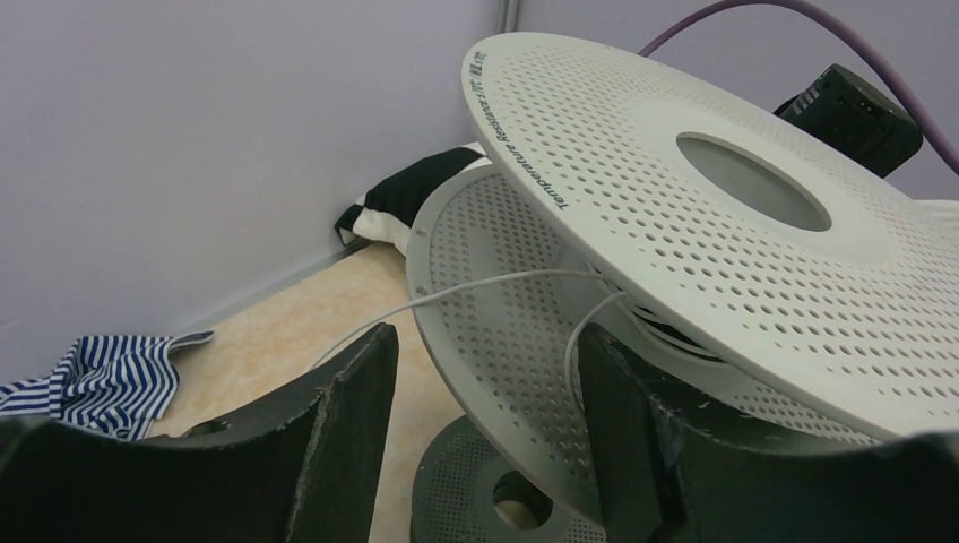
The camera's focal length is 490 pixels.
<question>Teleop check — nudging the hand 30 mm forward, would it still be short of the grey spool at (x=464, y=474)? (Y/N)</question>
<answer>Y.</answer>
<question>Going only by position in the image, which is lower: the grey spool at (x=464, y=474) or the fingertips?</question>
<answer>The grey spool at (x=464, y=474).</answer>
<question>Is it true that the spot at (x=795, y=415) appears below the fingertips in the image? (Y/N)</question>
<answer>Y.</answer>
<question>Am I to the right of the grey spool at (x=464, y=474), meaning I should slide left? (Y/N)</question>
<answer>Y.</answer>
